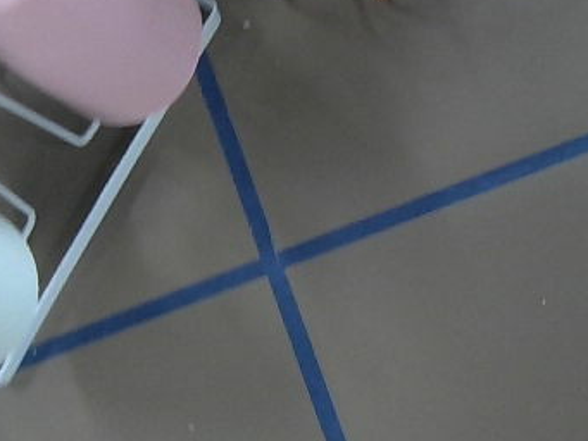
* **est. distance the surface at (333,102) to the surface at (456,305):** 5 inches
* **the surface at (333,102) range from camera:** 17 inches
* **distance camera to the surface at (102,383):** 16 inches
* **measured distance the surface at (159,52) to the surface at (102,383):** 7 inches
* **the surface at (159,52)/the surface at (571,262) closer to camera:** The surface at (159,52)
